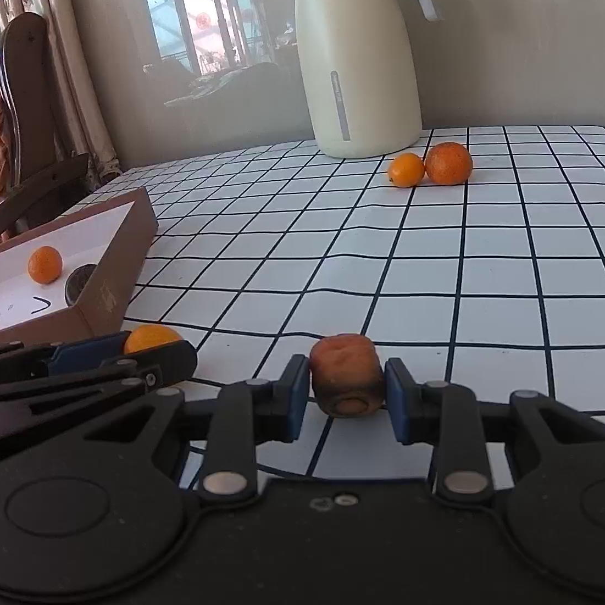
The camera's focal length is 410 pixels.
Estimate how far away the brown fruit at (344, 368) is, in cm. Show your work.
True span ~ 2.9 cm
Endpoints: (337, 335), (355, 416)
Span in the image = sqrt((355 - 337)**2 + (416 - 335)**2) = 83 px
Distance from the camera = focal length * true span / span in the image = 410 * 2.9 / 83 = 14.3 cm
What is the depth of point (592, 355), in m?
0.167
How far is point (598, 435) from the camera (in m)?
0.065
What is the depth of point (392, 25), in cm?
39.2
